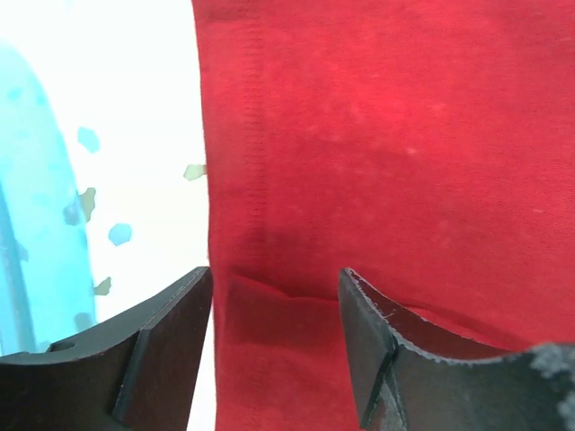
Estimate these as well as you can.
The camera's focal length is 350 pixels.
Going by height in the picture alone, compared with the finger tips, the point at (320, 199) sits higher.
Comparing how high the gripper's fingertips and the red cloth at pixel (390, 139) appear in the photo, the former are lower.
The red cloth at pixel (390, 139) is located 81 mm from the end effector's fingertips.
